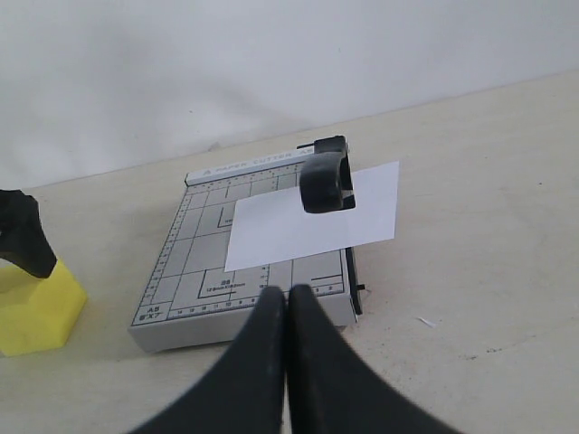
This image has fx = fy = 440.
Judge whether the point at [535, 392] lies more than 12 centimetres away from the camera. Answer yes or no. yes
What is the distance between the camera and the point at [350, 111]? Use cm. approx. 62.9 centimetres
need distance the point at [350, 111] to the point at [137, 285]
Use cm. approx. 36.3 centimetres
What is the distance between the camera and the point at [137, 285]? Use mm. approx. 463 millimetres
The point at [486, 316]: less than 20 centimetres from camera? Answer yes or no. no
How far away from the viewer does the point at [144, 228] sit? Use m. approx. 0.555 metres
